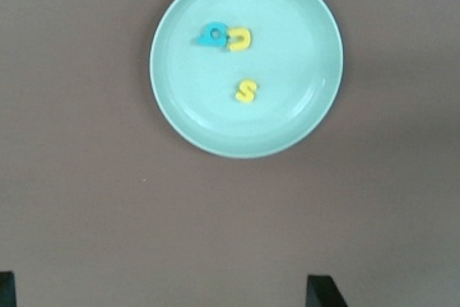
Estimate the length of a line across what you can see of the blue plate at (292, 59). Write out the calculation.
Actual size ≈ 19.7 cm
Opposite edges: (150, 62), (342, 62)
Size in pixels = 342 - 150 = 192 px
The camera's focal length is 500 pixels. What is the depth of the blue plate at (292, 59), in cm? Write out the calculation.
Distance = focal length × actual size / size in pixels = 500 × 19.7 / 192 = 51.3 cm
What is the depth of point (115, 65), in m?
0.53
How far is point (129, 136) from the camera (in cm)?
55.2
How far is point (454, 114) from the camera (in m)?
0.55
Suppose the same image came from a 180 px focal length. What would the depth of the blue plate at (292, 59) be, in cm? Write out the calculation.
Distance = focal length × actual size / size in pixels = 180 × 19.7 / 192 = 18.5 cm
